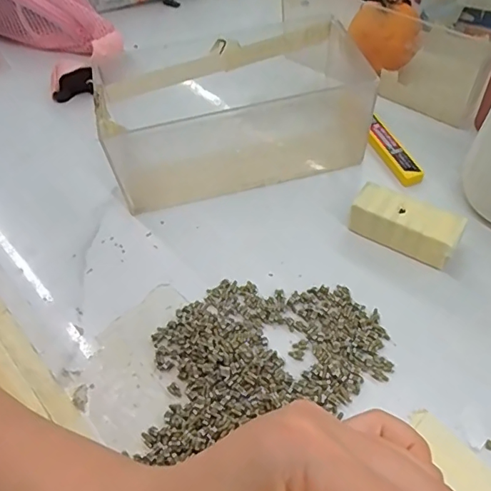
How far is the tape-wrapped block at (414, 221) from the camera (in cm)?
31.3
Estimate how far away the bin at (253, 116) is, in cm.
36.7
